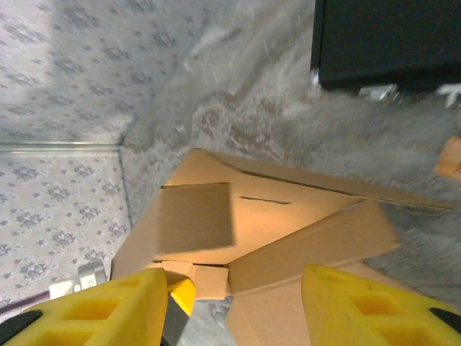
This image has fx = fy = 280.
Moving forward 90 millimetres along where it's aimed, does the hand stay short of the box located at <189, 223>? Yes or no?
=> No.
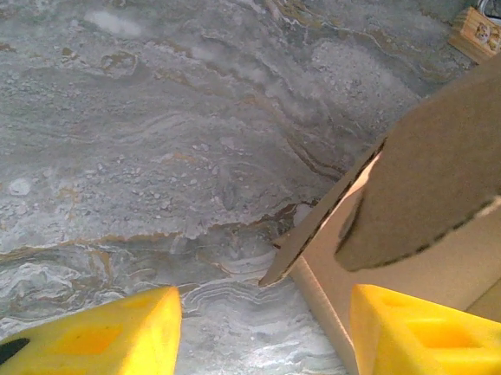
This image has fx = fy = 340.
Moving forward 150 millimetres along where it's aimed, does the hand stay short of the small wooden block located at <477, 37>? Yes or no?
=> Yes.
